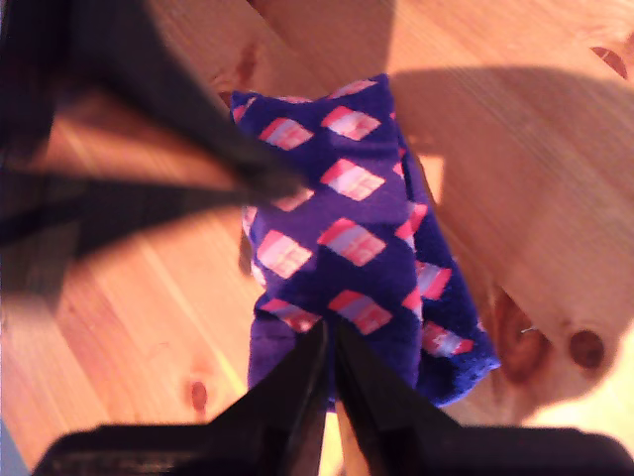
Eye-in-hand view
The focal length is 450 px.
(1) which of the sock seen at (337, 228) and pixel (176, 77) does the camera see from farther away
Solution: The sock seen at (337, 228).
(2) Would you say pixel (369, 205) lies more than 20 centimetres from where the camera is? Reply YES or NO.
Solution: NO.
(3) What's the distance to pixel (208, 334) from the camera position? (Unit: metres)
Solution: 0.260 metres.
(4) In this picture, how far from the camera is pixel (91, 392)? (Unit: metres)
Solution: 0.291 metres.
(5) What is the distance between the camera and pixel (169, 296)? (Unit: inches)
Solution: 10.6 inches.
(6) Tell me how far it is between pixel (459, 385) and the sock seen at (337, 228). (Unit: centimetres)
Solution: 8.1 centimetres.
